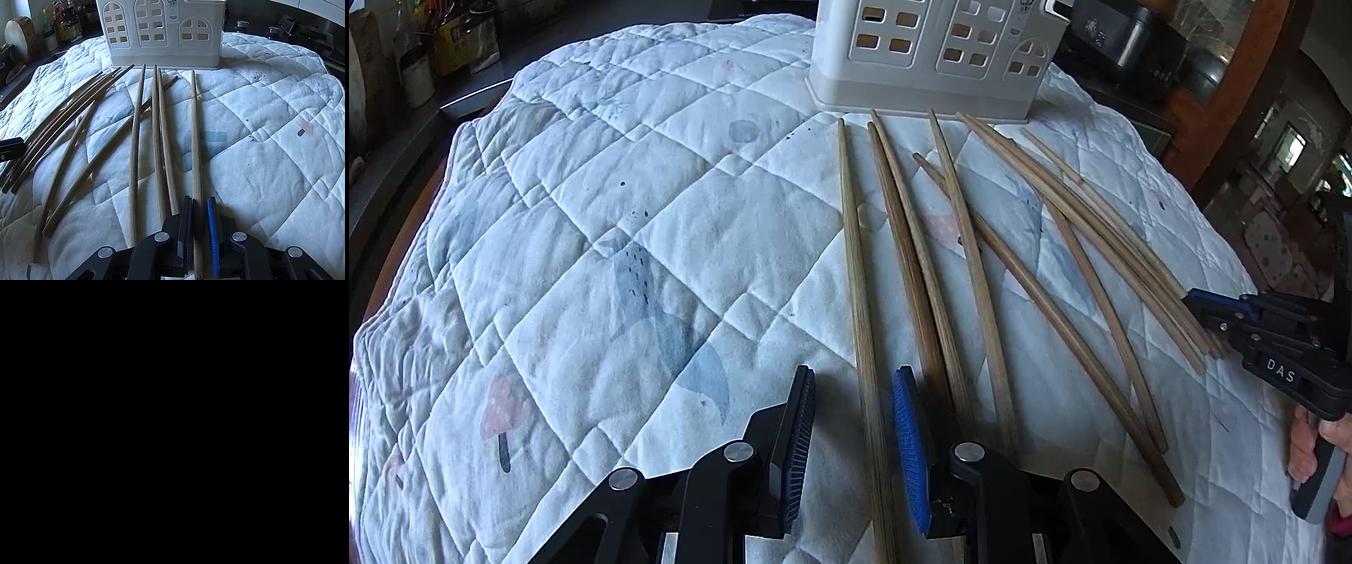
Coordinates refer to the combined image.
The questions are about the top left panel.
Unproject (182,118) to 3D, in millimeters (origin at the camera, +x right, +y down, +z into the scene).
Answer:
(10, -22, 185)

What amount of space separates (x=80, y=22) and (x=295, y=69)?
0.94 meters

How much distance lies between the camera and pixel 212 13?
190mm

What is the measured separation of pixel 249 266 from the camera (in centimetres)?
4.9

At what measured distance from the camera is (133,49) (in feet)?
0.84

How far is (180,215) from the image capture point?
93 mm

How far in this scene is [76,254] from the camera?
0.339ft

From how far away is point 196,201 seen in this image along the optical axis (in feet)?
0.40

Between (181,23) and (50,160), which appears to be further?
(181,23)

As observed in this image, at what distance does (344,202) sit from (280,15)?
3.111ft

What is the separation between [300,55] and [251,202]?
0.37 metres

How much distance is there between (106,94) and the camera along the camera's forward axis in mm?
236

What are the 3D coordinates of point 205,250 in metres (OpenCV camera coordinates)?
(0.019, 0.070, 0.100)

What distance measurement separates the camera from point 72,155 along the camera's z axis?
169mm

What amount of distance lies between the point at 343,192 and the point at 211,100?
170 millimetres

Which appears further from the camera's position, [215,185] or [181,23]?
[181,23]

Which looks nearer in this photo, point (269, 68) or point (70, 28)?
point (269, 68)
